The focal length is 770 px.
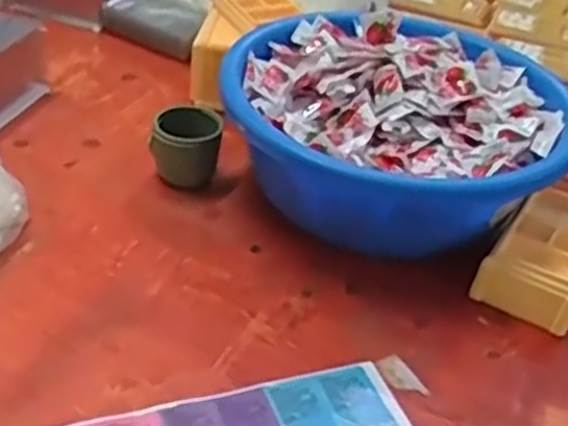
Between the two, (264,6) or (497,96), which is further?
(264,6)

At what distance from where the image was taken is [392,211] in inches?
24.80

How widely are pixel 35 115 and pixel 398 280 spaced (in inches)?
16.64

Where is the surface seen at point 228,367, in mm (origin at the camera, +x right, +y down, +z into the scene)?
(-42, 117, 577)

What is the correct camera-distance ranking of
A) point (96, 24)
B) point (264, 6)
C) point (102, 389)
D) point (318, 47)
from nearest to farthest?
1. point (102, 389)
2. point (318, 47)
3. point (264, 6)
4. point (96, 24)

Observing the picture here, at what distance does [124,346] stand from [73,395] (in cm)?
5.7

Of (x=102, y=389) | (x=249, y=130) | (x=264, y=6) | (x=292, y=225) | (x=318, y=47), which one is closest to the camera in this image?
(x=102, y=389)

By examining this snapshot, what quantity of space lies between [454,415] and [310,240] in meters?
0.21

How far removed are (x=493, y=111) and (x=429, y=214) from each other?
162 mm

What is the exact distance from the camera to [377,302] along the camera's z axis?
0.65 m

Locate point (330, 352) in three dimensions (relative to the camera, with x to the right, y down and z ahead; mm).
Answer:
(36, 110, 602)

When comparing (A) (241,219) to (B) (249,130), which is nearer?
(B) (249,130)

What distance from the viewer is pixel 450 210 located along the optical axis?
62.8 cm

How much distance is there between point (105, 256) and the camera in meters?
0.66

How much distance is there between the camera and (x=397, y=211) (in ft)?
2.07

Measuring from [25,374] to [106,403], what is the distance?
0.06m

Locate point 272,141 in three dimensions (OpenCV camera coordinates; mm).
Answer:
(-10, -58, 630)

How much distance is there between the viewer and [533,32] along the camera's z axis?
1123 mm

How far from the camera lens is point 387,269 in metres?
0.68

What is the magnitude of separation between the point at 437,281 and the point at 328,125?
0.18 metres

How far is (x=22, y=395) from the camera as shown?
20.55 inches

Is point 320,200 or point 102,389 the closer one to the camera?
point 102,389

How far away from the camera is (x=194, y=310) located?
61.7cm
